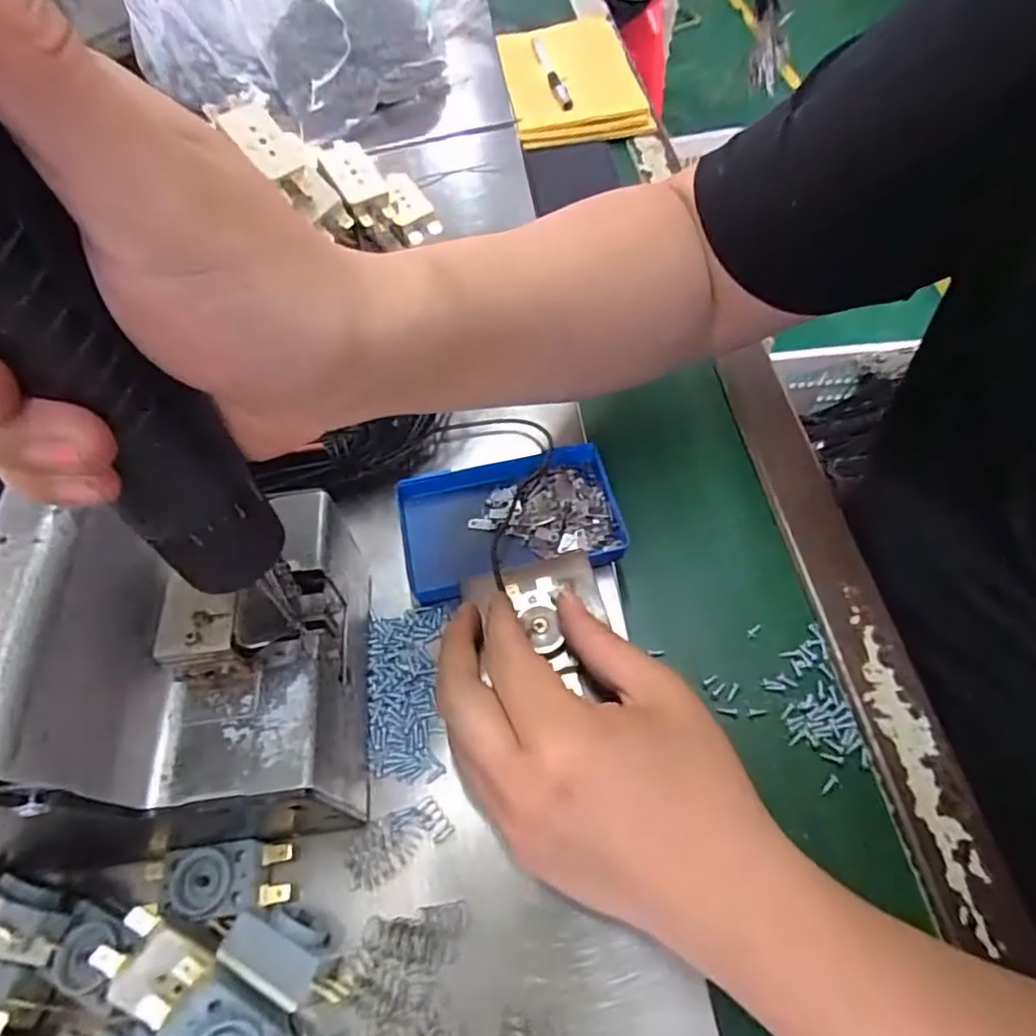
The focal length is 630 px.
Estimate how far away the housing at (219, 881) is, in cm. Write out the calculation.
Edge pixels: (161, 880), (292, 860)
Actual span ~ 5.3 cm
Span in the image = sqrt((292 - 161)**2 + (880 - 860)**2) = 133 px
Distance = focal length * actual span / span in the image = 630 * 5.3 / 133 = 25.1 cm
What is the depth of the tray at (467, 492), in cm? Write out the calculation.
Edge pixels: (403, 548), (617, 501)
Actual span ~ 12.2 cm
Span in the image = sqrt((617 - 403)**2 + (548 - 501)**2) = 219 px
Distance = focal length * actual span / span in the image = 630 * 12.2 / 219 = 35.1 cm
